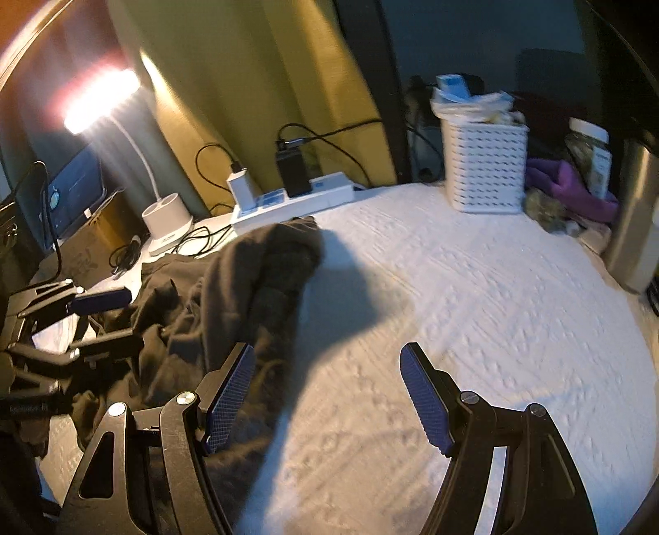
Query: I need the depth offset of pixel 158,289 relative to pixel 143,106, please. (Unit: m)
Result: -0.03
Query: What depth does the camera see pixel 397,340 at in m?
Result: 0.18
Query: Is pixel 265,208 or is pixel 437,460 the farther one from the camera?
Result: pixel 265,208
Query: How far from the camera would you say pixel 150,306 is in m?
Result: 0.21
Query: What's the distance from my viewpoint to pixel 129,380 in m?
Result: 0.17
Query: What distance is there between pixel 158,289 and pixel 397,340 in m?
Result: 0.23
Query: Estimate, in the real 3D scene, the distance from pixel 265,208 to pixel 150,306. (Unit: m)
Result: 0.20
